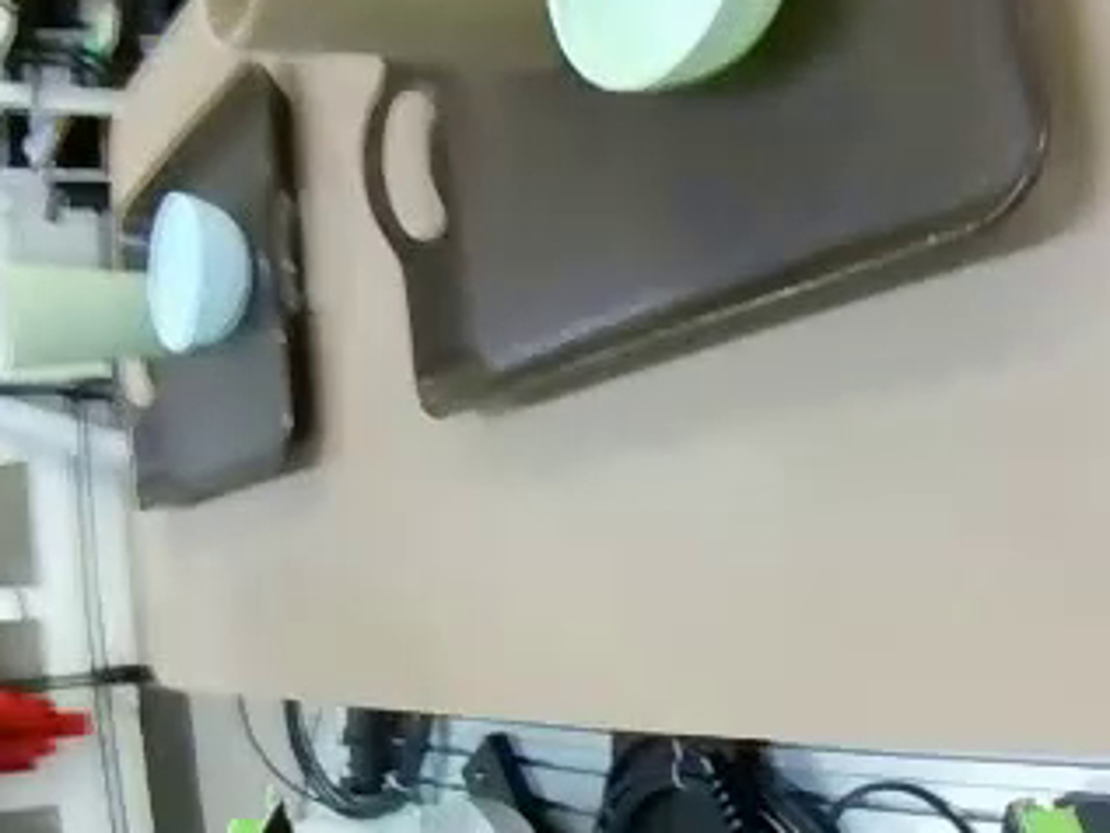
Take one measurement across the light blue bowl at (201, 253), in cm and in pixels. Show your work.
Real size ~ 10.4 cm
Edge pixels: (201, 201), (201, 348)
Size in pixels = 348 - 201 = 147 px
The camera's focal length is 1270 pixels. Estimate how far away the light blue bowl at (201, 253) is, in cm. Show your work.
Distance from the camera = focal length * real size / size in pixels = 1270 * 10.4 / 147 = 89.9 cm
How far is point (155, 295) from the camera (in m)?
0.915
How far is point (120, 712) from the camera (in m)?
4.105
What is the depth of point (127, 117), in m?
1.194
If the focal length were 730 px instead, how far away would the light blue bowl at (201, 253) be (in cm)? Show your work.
Distance from the camera = focal length * real size / size in pixels = 730 * 10.4 / 147 = 51.6 cm
